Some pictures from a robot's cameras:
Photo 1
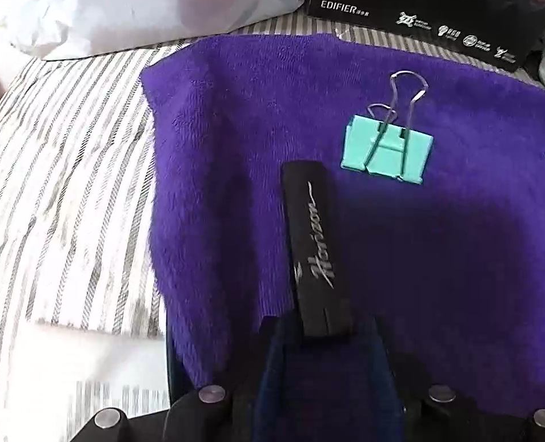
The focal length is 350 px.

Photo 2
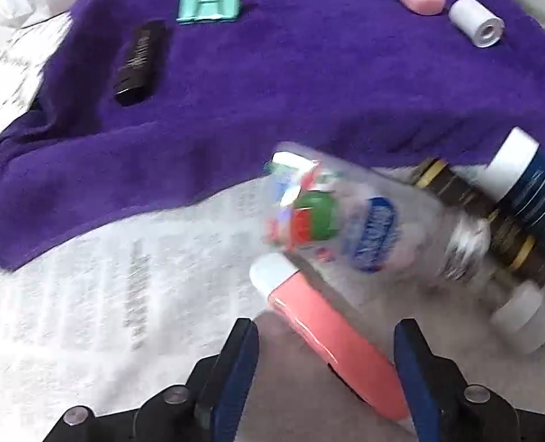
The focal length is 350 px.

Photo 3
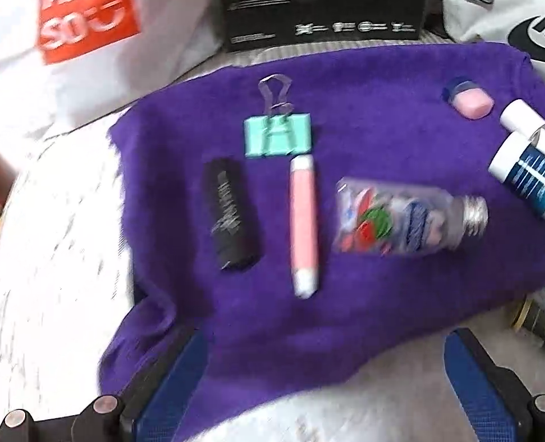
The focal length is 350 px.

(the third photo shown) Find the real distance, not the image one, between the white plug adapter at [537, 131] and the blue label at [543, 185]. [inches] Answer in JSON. {"value_in": 2.5}
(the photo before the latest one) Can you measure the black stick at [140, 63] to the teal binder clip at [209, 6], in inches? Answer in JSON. {"value_in": 2.8}
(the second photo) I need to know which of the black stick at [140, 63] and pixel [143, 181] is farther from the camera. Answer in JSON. {"value": "black stick at [140, 63]"}
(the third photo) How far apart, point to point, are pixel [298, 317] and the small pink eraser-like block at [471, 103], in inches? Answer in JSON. {"value_in": 8.2}
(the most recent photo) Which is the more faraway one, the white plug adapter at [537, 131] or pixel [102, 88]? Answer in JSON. {"value": "pixel [102, 88]"}
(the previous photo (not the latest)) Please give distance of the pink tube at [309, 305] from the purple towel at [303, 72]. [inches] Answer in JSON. {"value_in": 5.1}
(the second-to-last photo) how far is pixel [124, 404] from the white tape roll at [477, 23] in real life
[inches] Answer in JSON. {"value_in": 11.5}
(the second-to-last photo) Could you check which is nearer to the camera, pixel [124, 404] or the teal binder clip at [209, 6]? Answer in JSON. {"value": "pixel [124, 404]"}
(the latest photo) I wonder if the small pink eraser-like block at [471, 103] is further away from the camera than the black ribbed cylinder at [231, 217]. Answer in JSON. {"value": true}
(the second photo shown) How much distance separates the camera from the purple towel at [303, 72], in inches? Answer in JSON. {"value_in": 7.3}
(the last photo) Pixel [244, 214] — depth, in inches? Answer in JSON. {"value_in": 8.1}
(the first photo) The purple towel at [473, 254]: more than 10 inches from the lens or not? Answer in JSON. {"value": false}
